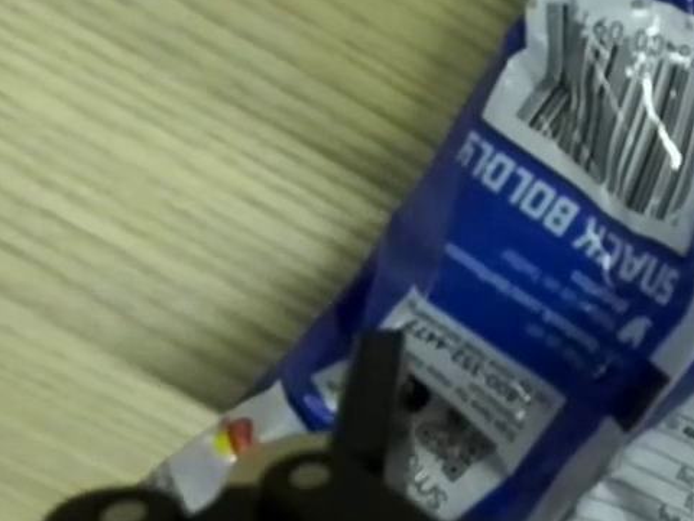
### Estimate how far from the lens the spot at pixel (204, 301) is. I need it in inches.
7.8 inches.

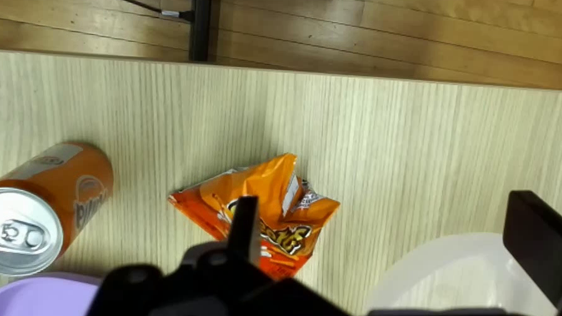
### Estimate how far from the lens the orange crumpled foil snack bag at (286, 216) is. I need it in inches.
13.4 inches.

